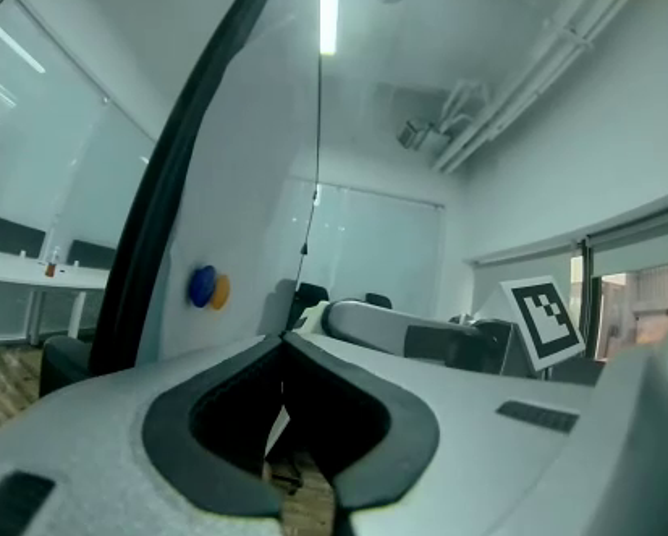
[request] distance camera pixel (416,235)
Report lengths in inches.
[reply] around 109 inches
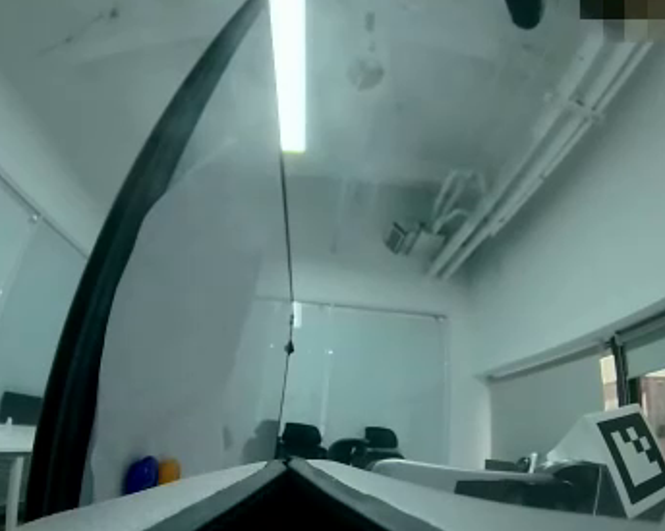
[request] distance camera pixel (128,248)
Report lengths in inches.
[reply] around 4 inches
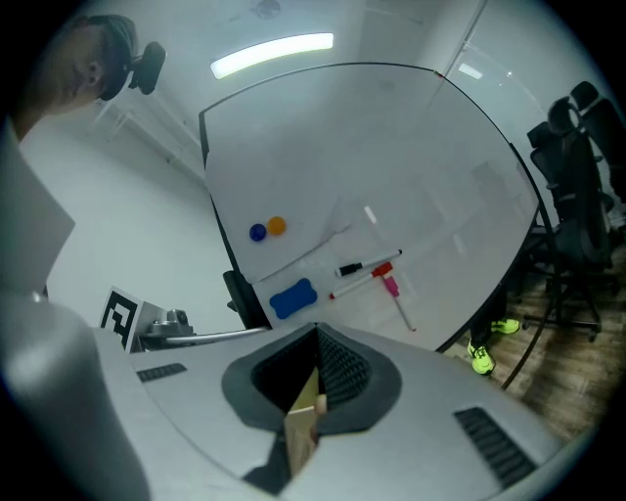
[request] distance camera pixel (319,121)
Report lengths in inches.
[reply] around 11 inches
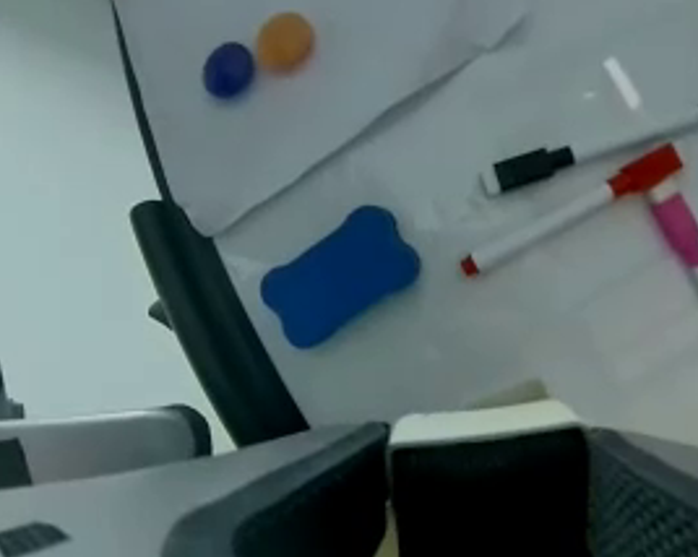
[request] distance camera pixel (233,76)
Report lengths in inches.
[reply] around 8 inches
